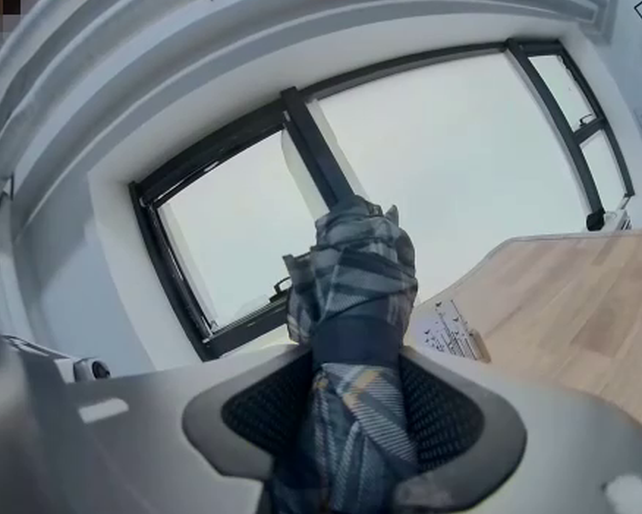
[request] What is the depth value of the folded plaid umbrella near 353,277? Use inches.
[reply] Looks like 3.9 inches.
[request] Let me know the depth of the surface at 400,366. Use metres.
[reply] Around 0.090 metres.
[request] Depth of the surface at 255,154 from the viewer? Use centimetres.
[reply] Depth: 97.7 centimetres.
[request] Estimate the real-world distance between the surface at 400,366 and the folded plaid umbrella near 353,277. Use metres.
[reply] Somewhere around 0.046 metres.
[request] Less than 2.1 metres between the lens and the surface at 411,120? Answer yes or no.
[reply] yes
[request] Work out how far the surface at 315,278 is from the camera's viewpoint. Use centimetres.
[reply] Close to 10.3 centimetres.
